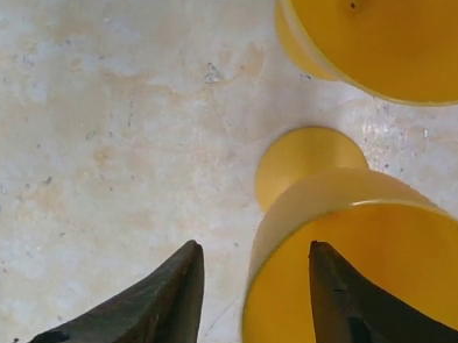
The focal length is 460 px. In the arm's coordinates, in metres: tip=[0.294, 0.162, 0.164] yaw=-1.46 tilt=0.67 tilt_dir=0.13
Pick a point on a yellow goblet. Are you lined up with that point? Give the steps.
Yellow goblet: pixel (414, 236)
Where the gripper would land, going straight down: (264, 171)
Gap right in the image ≈ 0.063 m
Gap up in the image ≈ -0.008 m
Image right, in the arm's axes = (cos(yaw), sin(yaw)) = (cos(-1.46), sin(-1.46)) = (0.111, -0.994)
Image up, in the arm's axes = (-sin(yaw), cos(yaw)) = (0.994, 0.111)
Move = gap right * image right + gap up * image up = 0.063 * (0.111, -0.994) + (-0.008) * (0.994, 0.111) = (-0.001, -0.064) m
New position = tip + move = (0.294, 0.162) + (-0.001, -0.064) = (0.293, 0.098) m
Distance to move = sqrt((-0.001)^2 + (-0.064)^2) = 0.064 m
Lined up (within 0.02 m)? 0.064 >= 0.02, so no
